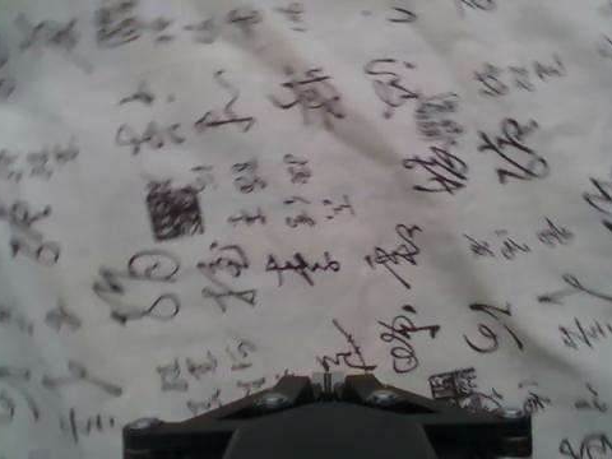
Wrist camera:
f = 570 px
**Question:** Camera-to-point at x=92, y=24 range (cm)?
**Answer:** 35.9 cm

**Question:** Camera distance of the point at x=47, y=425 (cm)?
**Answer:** 34.9 cm

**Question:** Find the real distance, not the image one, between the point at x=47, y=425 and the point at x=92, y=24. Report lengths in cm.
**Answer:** 24.0 cm

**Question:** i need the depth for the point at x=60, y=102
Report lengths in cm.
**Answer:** 35.7 cm

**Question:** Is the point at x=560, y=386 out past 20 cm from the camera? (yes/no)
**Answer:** yes

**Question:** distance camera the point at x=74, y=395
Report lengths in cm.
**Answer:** 34.8 cm

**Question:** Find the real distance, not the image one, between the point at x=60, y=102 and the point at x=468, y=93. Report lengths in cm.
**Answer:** 24.9 cm

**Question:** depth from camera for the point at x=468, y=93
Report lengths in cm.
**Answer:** 35.5 cm

